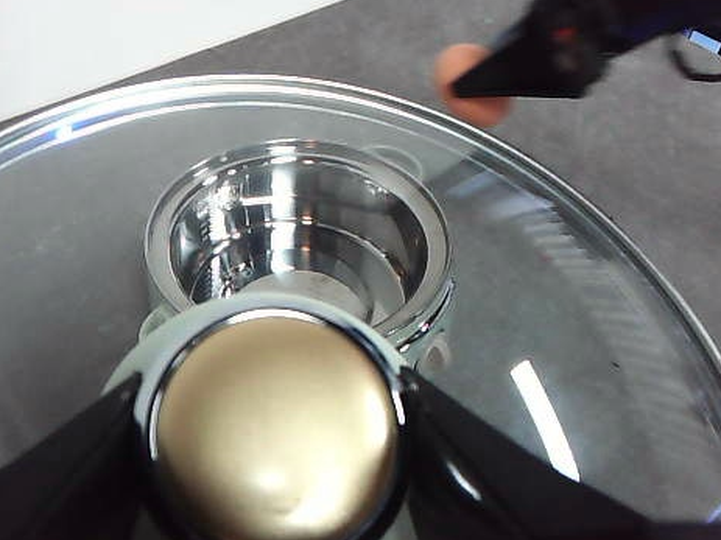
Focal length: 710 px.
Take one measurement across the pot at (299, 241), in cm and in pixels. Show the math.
Real size ≈ 23.4 cm
Opposite edges: (145, 234), (452, 248)
Size in the image = sqrt((452 - 145)^2 + (248 - 234)^2) = 307 px
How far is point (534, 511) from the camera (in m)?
0.08
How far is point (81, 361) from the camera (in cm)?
62.4
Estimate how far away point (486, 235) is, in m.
0.71
